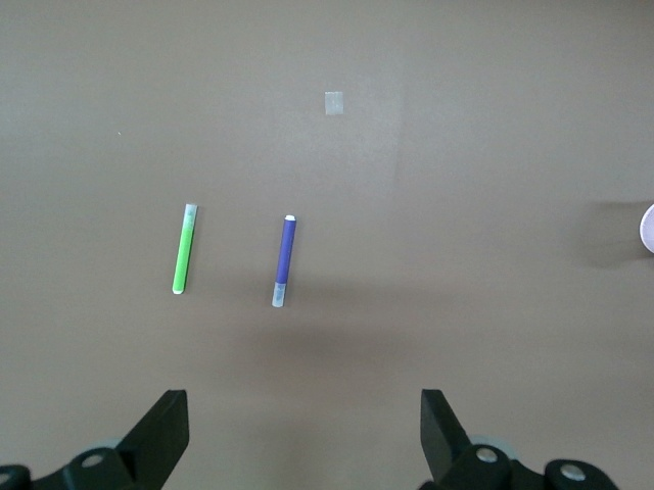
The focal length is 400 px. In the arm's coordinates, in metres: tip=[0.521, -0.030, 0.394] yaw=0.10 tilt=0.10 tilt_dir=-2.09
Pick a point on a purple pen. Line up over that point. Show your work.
Purple pen: at (289, 222)
Where the gripper would land: (339, 246)
Offset right in the picture ~ -0.068 m
Offset up in the picture ~ 0.035 m
Picture right, in the arm's axes = (cos(yaw), sin(yaw)) = (cos(0.10), sin(0.10)) = (0.995, 0.100)
Picture up, in the arm's axes = (-sin(yaw), cos(yaw)) = (-0.100, 0.995)
Move = offset right * picture right + offset up * picture up = -0.068 * (0.995, 0.100) + 0.035 * (-0.100, 0.995) = (-0.071, 0.028) m
Goal = tip + move = (0.521, -0.030) + (-0.071, 0.028) = (0.450, -0.002) m
Length of the move = sqrt((-0.071)**2 + 0.028**2) = 0.076 m
Lined up to begin with (within 0.02 m)? 0.076 >= 0.02, so no
